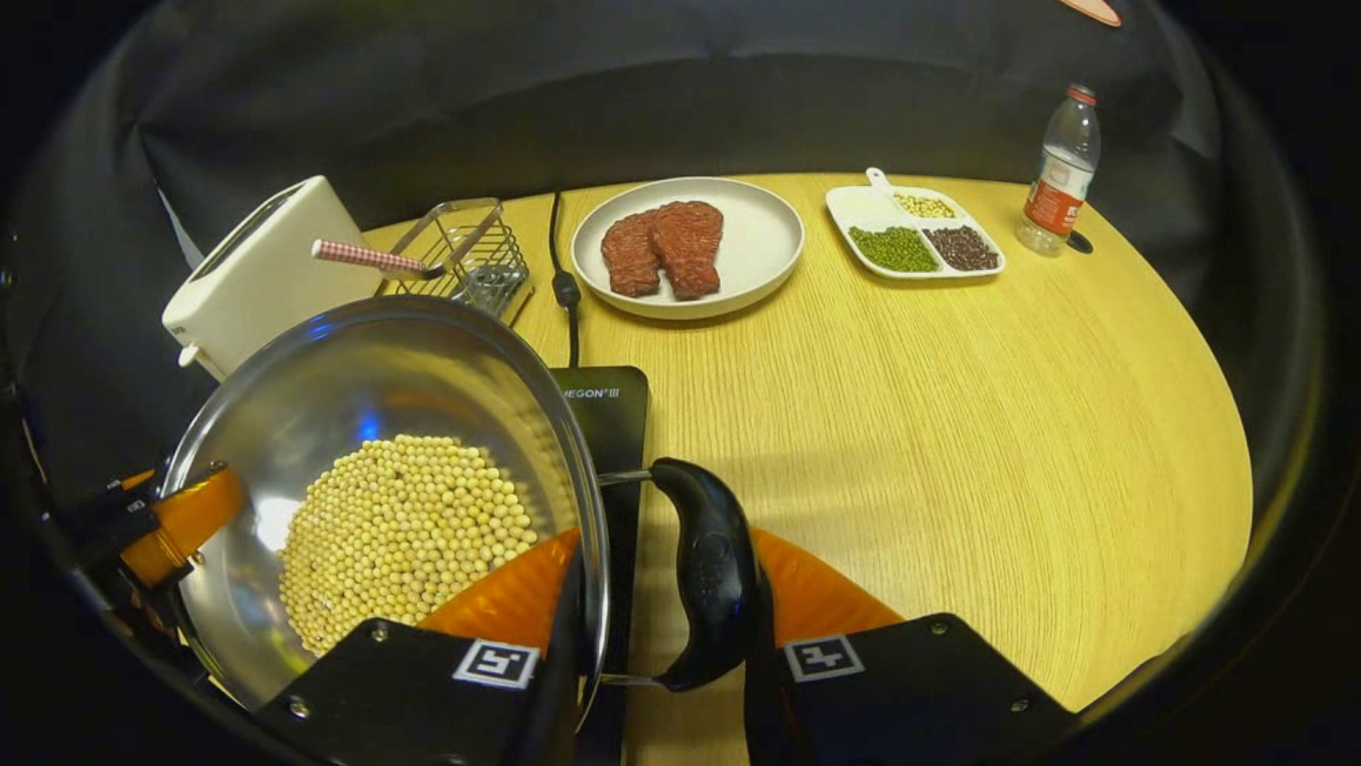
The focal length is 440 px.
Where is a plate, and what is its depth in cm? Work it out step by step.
Location: (761, 221)
Edges: (570, 248), (802, 248)
Size in the image = 802 - 570 = 232 px
Real size ≈ 20.2 cm
Depth = focal length · real size / size in the image = 440 · 20.2 / 232 = 38.3 cm
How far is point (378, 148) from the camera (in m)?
0.44
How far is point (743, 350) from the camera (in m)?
0.31
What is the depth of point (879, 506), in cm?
21.5
